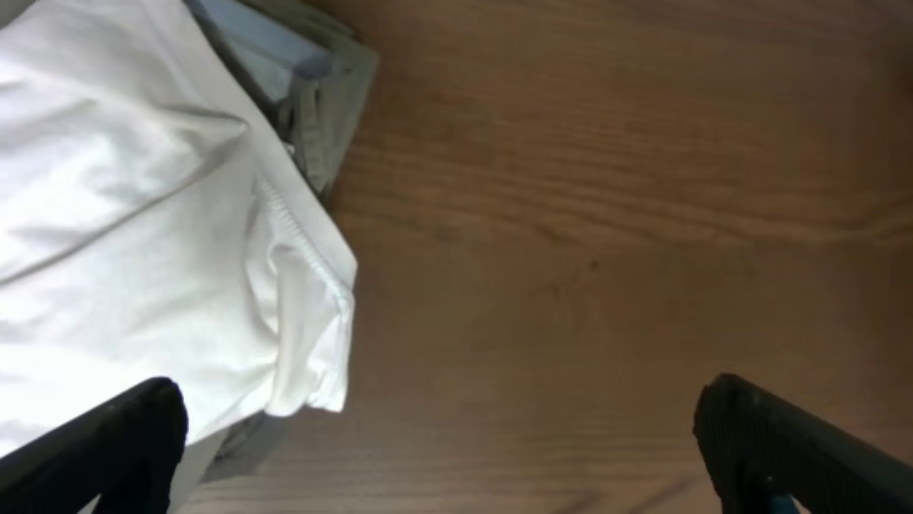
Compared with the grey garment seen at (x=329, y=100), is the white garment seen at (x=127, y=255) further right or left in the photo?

left

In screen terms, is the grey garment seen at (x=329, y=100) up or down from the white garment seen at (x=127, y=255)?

up

